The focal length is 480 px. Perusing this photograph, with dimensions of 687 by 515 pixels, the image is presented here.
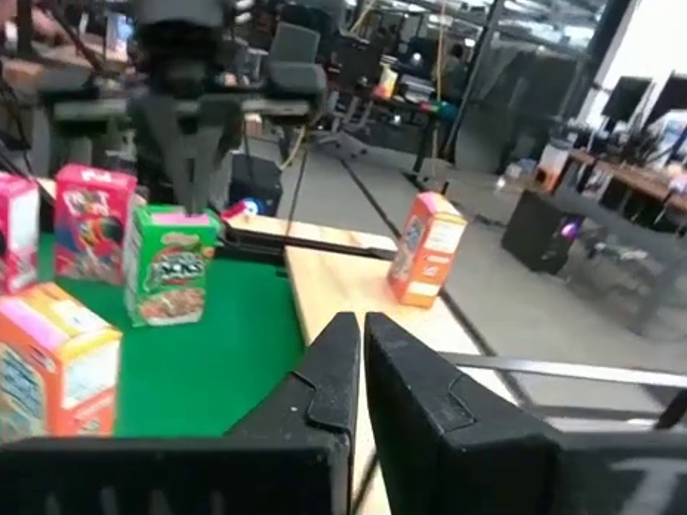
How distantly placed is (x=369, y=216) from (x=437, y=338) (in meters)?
3.031

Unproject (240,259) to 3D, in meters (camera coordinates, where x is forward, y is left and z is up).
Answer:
(0.683, 0.147, -0.003)

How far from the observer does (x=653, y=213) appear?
302.5cm

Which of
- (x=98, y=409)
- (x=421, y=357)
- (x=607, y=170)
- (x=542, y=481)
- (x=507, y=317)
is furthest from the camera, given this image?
(x=607, y=170)

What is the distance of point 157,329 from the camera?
49.7 centimetres

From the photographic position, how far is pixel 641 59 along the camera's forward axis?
403.6cm

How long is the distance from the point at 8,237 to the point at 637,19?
16.072 ft

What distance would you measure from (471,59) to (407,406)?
4981 millimetres

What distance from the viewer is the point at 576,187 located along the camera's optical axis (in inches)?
143.76

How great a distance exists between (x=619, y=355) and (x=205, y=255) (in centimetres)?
262.0

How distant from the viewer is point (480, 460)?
1.92 inches

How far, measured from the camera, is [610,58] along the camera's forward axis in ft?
14.006

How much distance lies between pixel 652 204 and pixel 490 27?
232.0 cm

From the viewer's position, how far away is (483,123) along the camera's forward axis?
477.0cm

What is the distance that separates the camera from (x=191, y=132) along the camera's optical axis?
319 millimetres

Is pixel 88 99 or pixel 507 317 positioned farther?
pixel 507 317

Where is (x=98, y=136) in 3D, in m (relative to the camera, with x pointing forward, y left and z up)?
(0.336, 0.175, 0.086)

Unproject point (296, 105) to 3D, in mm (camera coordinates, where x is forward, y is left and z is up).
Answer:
(343, 33, 108)

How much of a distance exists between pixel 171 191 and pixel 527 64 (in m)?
4.682

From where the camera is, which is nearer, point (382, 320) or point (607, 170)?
point (382, 320)

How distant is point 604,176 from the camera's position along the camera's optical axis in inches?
137.10

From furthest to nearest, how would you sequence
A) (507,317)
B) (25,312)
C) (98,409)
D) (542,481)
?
(507,317)
(98,409)
(25,312)
(542,481)

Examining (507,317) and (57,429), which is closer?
(57,429)
